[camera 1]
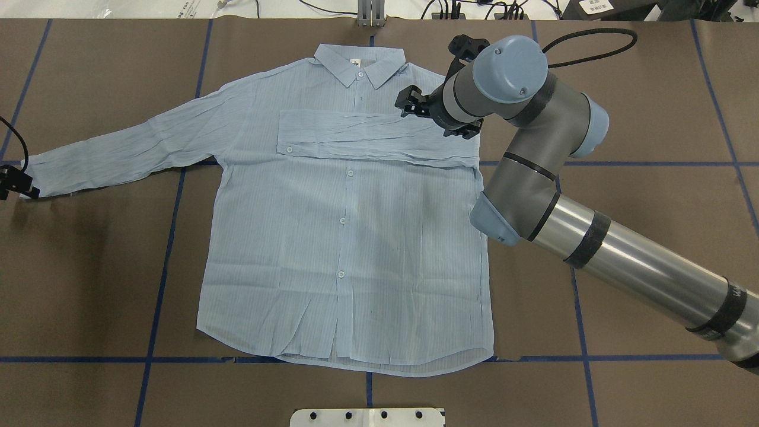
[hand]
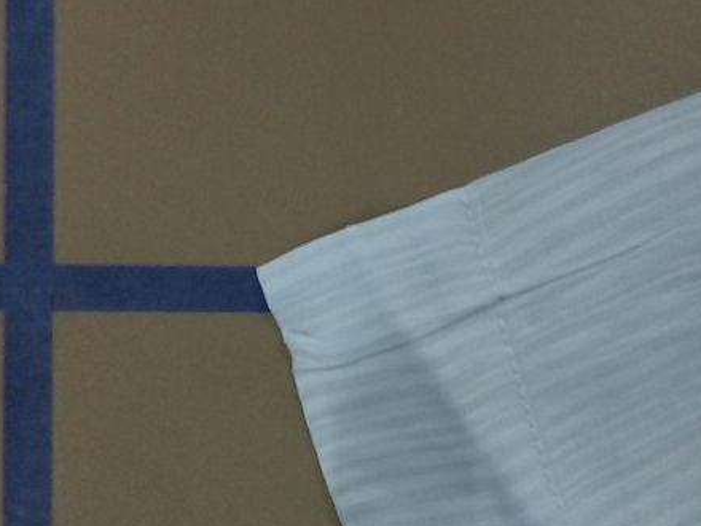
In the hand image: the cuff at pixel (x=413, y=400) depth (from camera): 6.2 inches.
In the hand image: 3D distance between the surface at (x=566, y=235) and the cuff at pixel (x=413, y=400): 1.9 inches.
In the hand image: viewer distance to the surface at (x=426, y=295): 6.2 inches.
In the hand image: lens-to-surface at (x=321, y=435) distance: 6.2 inches.
